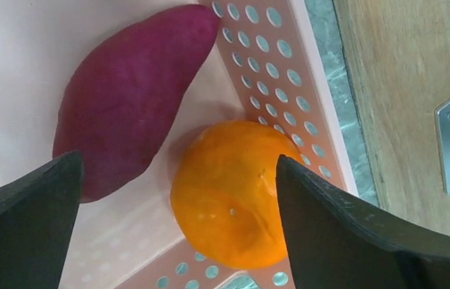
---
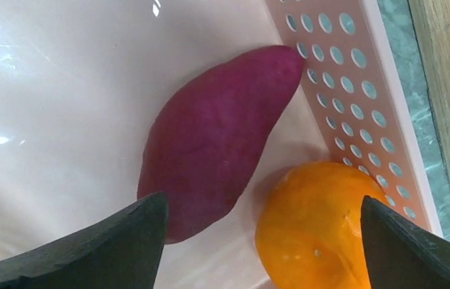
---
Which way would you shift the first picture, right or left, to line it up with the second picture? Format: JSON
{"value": "right"}
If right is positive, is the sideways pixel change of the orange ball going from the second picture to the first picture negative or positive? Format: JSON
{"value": "negative"}
